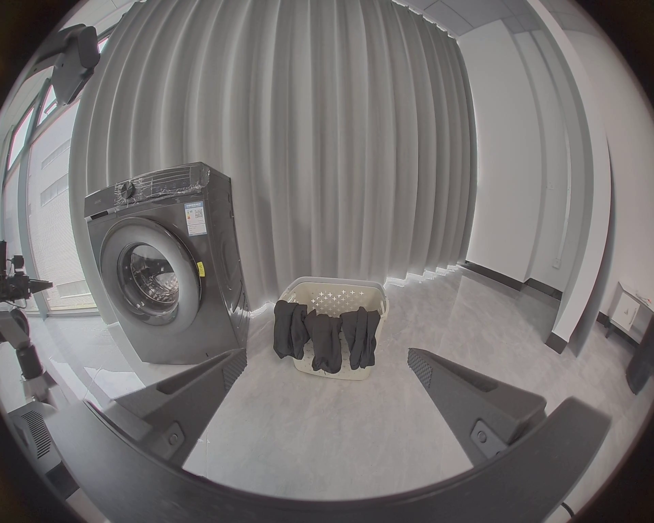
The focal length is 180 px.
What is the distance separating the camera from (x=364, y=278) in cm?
132.5

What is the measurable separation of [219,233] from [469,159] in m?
2.204

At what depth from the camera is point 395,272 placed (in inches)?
57.50

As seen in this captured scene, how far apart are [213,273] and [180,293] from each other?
0.148 m

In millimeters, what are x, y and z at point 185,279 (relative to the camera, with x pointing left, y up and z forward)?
(481, -61, 501)

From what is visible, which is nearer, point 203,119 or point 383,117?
point 203,119

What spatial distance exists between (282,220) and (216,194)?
45.5 cm

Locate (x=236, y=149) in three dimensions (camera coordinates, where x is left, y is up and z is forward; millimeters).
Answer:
(480, 595, 779)

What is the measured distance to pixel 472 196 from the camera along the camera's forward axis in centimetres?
148.8

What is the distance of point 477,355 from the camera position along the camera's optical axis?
25.81 inches

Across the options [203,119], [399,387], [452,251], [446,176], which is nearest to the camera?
[399,387]

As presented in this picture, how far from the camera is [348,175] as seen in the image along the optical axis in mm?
1055

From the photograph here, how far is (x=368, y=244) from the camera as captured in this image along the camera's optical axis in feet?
4.065

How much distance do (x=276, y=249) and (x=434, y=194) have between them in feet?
4.311

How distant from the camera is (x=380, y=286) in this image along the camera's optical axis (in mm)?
687

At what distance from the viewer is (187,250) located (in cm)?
49.7
